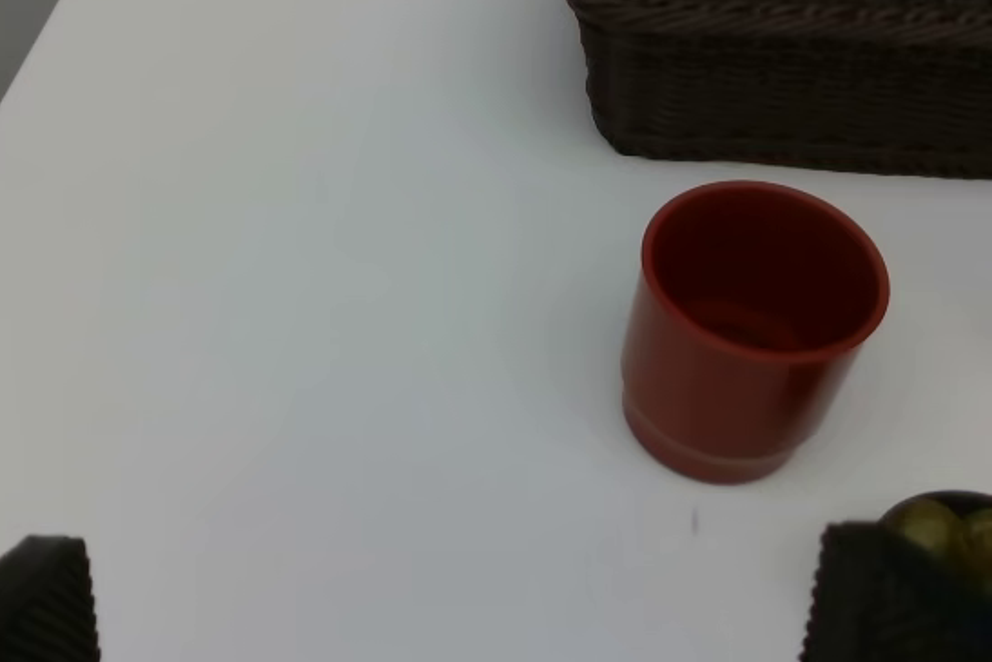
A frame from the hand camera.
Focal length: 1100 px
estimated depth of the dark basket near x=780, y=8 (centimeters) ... 43
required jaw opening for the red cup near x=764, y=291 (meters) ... 0.07
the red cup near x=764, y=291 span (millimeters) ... 109
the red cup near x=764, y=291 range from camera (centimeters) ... 42
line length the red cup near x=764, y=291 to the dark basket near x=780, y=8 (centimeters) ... 11
